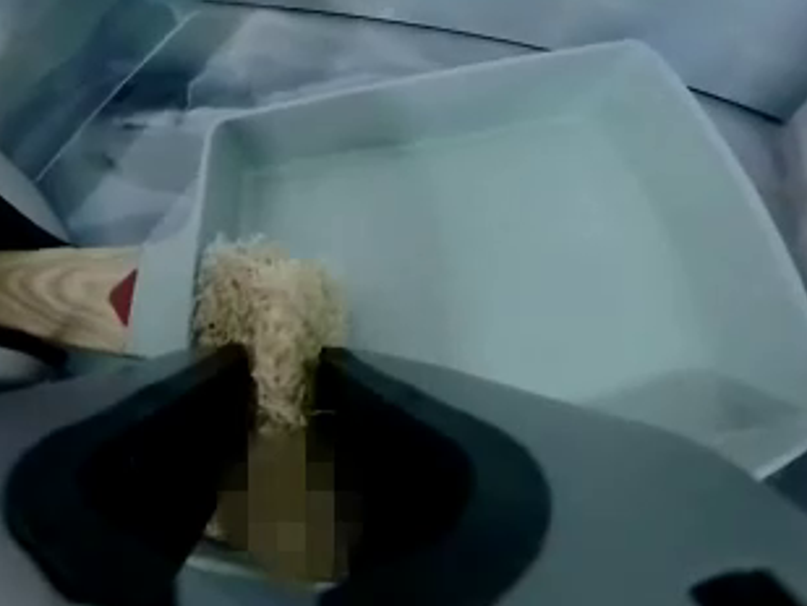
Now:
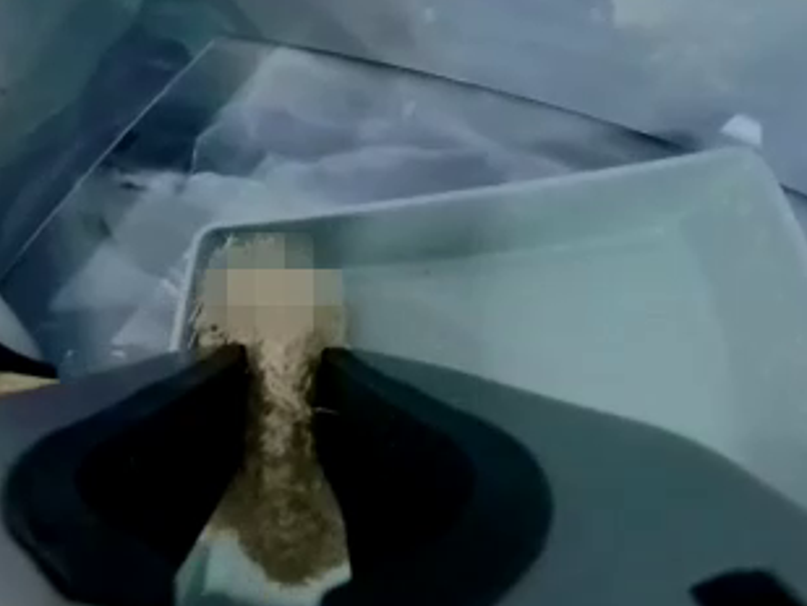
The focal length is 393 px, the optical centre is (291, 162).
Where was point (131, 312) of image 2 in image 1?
[144, 220]
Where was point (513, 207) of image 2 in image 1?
[455, 94]
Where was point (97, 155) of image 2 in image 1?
[96, 105]
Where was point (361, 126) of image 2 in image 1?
[333, 63]
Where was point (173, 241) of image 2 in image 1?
[177, 164]
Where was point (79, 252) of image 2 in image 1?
[86, 183]
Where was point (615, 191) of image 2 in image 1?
[533, 80]
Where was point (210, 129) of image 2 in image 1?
[201, 75]
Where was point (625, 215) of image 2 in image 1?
[546, 103]
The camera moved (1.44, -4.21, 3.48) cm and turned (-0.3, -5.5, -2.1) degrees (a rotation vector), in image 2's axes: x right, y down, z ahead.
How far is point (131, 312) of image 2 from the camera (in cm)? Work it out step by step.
Match in image 1: (144, 220)
Lens distortion: too large to triangulate
Depth by eye ~ 17.1 cm
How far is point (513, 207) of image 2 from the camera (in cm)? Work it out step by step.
Match in image 1: (455, 94)
Lens distortion: too large to triangulate
Depth by eye ~ 11.9 cm
